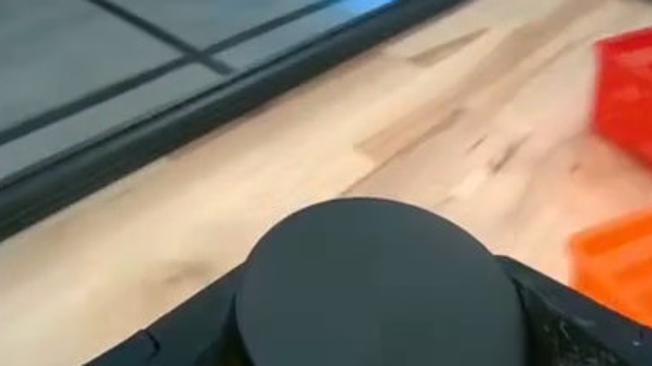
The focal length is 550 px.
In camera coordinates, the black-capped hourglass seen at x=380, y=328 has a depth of 0.079 meters.
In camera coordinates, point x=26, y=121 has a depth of 1.862 meters.
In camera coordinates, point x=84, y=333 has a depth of 0.225 meters.
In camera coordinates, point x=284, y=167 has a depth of 0.316 meters.
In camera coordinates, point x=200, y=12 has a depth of 2.586 meters.
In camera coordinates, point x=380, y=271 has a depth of 0.086 meters.
